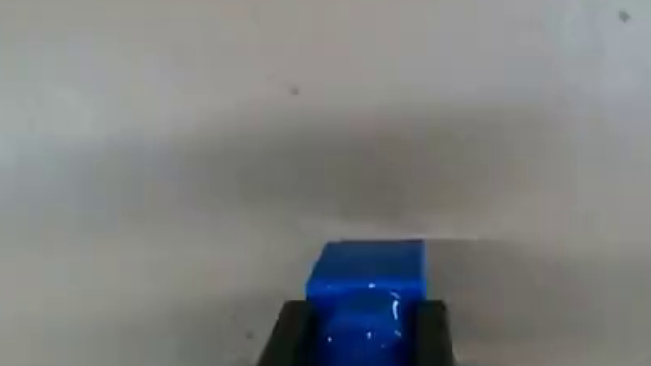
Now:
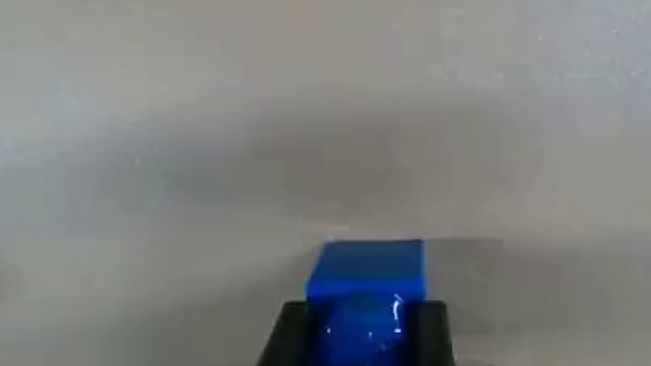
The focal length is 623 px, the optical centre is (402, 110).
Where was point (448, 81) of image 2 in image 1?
out of view
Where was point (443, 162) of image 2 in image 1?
[79, 52]
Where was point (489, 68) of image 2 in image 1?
out of view
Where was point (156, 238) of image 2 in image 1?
out of view
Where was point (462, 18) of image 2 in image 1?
out of view
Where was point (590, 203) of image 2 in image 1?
[206, 91]
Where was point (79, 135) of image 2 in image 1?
out of view
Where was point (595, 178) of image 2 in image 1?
[210, 69]
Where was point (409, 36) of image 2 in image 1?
out of view
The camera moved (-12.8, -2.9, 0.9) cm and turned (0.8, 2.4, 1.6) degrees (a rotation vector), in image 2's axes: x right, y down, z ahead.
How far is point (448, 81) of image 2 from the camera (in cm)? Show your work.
Match in image 1: out of view, so can't triangulate
Depth by eye ≈ 19.1 cm
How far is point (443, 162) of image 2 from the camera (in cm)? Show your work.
Match in image 1: (79, 52)
Lens distortion: small
With the camera's turn undone = (79, 52) rotated by (-0.8, -2.4, -1.6) degrees = (44, 69)
Parallax in x = 44 - 443 = -399 px
Pixels from centre = 44 - 402 = -358 px
Depth = (focal length · move right - pixels from centre · move ahead) / parallax = (623 · (-12.8) - (-358) · 0.9) / (-399) = (-7974.4 - (-322.2)) / (-399) = -7652.2 / (-399) = 19.2 cm
